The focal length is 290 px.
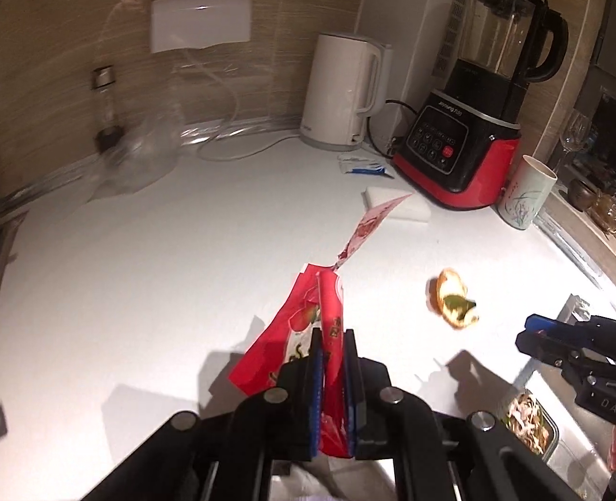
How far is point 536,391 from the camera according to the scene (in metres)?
0.245

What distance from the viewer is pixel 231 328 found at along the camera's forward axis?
0.931 ft

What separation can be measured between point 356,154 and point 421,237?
274 mm

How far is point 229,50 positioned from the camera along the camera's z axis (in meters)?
0.480

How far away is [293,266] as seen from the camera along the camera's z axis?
353mm

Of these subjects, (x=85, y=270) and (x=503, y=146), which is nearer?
(x=85, y=270)

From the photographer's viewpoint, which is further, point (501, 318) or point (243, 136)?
point (243, 136)

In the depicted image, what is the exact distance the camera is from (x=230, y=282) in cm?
32.6

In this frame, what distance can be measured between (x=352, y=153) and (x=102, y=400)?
2.001 ft

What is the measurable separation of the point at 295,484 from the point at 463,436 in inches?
7.57

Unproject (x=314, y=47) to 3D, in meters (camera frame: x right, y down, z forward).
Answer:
(0.004, -0.474, 0.562)

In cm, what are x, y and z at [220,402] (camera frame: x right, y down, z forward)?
(-8.0, 13.3, 22.6)

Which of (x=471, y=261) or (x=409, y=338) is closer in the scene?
(x=409, y=338)

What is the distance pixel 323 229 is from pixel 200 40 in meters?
0.419

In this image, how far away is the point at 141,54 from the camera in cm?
39.1

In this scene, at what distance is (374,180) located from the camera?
0.531 metres

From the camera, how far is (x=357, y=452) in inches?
2.40

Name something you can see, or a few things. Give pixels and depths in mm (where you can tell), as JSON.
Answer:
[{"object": "table", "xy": [146, 284], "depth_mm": 309}, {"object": "red snack wrapper", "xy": [298, 327], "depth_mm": 124}, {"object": "metal tray", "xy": [534, 425]}, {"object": "crumpled clear plastic bag", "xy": [137, 156]}, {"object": "white kettle", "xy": [341, 90], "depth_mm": 514}, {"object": "red-and-black blender", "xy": [469, 151], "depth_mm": 422}]
